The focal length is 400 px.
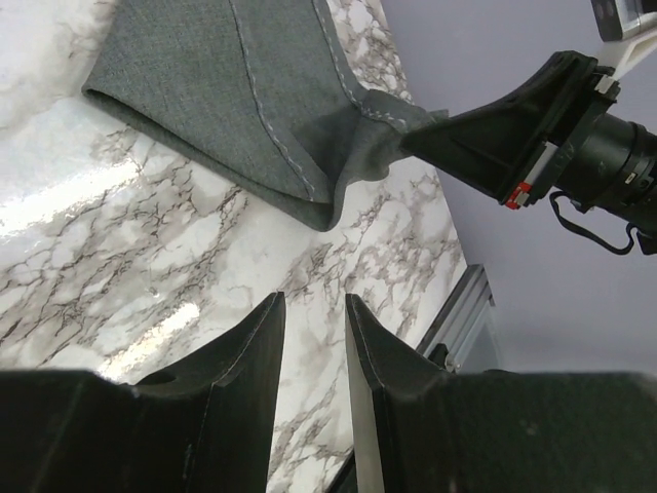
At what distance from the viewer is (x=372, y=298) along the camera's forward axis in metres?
0.502

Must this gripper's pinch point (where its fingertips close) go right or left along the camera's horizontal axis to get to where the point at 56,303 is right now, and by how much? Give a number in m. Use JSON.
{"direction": "left", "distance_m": 0.168}

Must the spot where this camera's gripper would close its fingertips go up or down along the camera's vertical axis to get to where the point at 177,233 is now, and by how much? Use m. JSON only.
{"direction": "up", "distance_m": 0.033}

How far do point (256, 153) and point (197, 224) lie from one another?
0.085 m

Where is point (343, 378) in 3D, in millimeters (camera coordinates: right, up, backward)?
(14, -142, -449)

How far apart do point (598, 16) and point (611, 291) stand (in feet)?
1.720

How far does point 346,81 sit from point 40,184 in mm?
355

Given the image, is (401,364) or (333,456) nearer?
(401,364)

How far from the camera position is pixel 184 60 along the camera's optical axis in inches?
12.02

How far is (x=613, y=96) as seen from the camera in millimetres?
231

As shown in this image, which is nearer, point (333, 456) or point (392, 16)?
point (333, 456)

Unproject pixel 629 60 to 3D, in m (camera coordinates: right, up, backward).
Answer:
(0.182, 0.116, -0.242)

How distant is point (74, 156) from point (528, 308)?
734 millimetres

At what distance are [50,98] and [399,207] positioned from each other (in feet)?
1.371

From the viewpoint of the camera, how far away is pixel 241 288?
35.9 cm

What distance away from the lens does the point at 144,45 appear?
0.921 ft

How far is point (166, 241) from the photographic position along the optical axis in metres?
0.310

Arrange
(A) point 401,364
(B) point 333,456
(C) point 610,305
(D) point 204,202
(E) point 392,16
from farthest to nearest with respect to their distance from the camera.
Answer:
(C) point 610,305 → (E) point 392,16 → (B) point 333,456 → (D) point 204,202 → (A) point 401,364

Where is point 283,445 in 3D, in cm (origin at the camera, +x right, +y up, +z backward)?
(-4.5, -18.4, -37.9)

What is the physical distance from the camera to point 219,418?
0.062m

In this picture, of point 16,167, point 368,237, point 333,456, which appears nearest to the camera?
point 16,167

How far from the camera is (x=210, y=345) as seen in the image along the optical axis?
9.5 centimetres

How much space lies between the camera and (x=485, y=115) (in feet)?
0.902

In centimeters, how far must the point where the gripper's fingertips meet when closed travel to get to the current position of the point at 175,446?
9.7

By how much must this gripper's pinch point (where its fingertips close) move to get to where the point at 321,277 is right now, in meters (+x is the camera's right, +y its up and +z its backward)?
(-0.004, -0.010, -0.289)

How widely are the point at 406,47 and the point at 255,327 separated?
62.2cm

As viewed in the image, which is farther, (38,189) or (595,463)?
(38,189)
